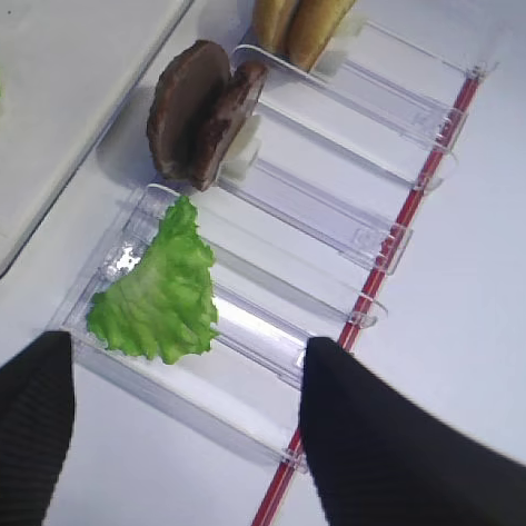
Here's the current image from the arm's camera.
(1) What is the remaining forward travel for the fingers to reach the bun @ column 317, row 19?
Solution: Approx. 277 mm.
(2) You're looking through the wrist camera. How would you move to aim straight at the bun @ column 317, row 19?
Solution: 81 mm right and 77 mm up to line up with the bun @ column 317, row 19.
